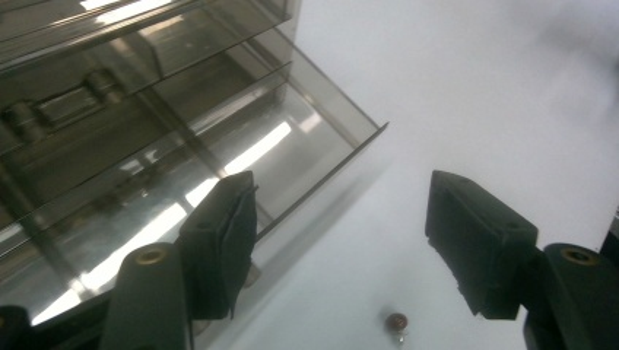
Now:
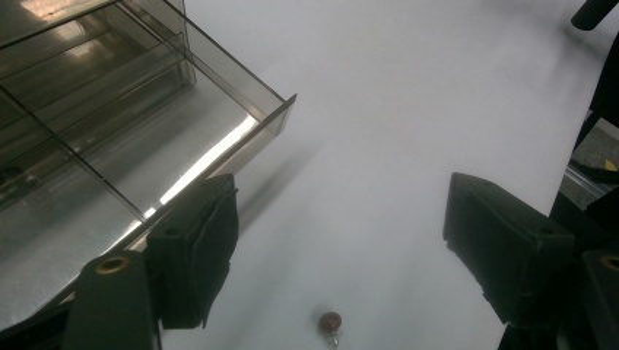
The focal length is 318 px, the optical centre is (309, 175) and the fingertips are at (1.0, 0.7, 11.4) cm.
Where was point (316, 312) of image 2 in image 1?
[384, 312]
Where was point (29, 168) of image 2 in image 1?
[172, 167]
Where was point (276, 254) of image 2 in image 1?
[349, 257]
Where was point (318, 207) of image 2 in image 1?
[386, 219]
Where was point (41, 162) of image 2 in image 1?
[180, 163]
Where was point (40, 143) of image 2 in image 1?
[179, 147]
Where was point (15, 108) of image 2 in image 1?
[172, 119]
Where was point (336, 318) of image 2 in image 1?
[403, 319]
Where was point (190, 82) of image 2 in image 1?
[280, 98]
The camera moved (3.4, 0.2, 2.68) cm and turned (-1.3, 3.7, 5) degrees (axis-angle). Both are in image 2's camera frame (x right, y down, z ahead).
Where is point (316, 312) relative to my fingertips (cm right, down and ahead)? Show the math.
In image 1: (384, 312)
Lens distortion: small
Without the rotation = (384, 312) rotated by (1.3, -3.7, -5) degrees = (373, 296)
Shift in x = 373 - 316 = 57 px
Pixels from centre = 373 - 309 = 64 px
Depth = (focal length * move right - pixels from centre * move ahead) / shift = (318 * 3.4 - 64 * 2.68) / 57 = (1081.2 - 171.52) / 57 = 909.68 / 57 = 16.0 cm
Right of the camera = (x - centre x) * depth / focal length = (316 - 309) * 16.0 / 318 = 0.4 cm
Down from the camera = (y - centre y) * depth / focal length = (312 - 175) * 16.0 / 318 = 6.9 cm
From the fingertips = (right, down, depth) - fingertips = (0.4, 6.9, 16.0) - (1.0, 0.7, 11.4) = (-0.6, 6.2, 4.6) cm
If I closed now, would that point be between the fingertips? no
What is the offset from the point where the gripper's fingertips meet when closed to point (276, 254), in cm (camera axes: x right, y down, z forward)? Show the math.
In image 1: (349, 257)
Lens distortion: small
Without the rotation = (349, 257) rotated by (1.3, -3.7, -5) degrees = (335, 246)
Shift in x = 335 - 276 = 59 px
Pixels from centre = 335 - 309 = 26 px
Depth = (focal length * move right - pixels from centre * move ahead) / shift = (318 * 3.4 - 26 * 2.68) / 59 = (1081.2 - 69.68) / 59 = 1011.52 / 59 = 17.1 cm
Right of the camera = (x - centre x) * depth / focal length = (276 - 309) * 17.1 / 318 = -1.8 cm
Down from the camera = (y - centre y) * depth / focal length = (254 - 175) * 17.1 / 318 = 4.2 cm
From the fingertips = (right, down, depth) - fingertips = (-1.8, 4.2, 17.1) - (1.0, 0.7, 11.4) = (-2.8, 3.5, 5.7) cm
If I closed now, would that point be between the fingertips? no
